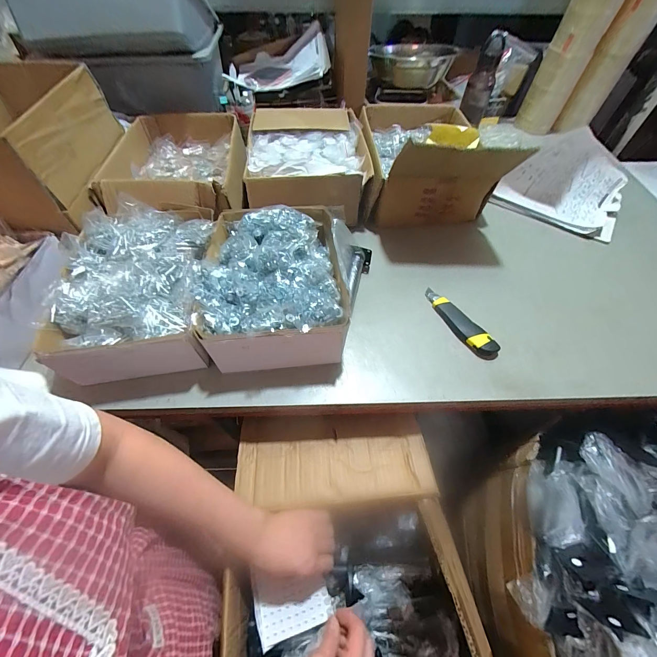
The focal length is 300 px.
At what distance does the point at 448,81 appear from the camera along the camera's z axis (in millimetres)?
859

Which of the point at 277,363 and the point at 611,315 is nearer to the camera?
the point at 277,363

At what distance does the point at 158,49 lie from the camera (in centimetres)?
67.6

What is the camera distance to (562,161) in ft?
2.296

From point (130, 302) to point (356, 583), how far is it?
0.583 m

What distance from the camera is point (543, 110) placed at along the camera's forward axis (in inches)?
34.65

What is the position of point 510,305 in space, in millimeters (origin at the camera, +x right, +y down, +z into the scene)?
(359, -45, 591)

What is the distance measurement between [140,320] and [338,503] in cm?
40.9

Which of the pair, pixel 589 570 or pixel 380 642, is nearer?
pixel 589 570

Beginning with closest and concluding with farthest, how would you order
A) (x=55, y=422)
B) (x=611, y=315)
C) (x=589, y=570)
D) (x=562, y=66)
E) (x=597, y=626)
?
(x=55, y=422), (x=597, y=626), (x=589, y=570), (x=611, y=315), (x=562, y=66)

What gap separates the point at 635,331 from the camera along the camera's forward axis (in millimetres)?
544

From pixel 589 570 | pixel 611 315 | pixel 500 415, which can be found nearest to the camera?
pixel 589 570

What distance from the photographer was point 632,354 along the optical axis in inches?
20.32

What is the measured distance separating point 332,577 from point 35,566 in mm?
448

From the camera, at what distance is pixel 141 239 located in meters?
0.509

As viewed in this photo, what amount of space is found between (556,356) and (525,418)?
204 millimetres

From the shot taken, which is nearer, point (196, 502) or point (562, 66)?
point (196, 502)

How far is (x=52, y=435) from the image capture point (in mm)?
264

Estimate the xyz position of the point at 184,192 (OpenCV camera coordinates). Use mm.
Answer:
(-283, -268, 589)

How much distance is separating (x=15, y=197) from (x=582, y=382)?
994 millimetres

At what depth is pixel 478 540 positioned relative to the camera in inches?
23.43

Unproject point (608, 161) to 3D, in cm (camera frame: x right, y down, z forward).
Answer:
(65.7, -39.3, 70.4)

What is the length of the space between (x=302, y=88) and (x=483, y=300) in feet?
2.295
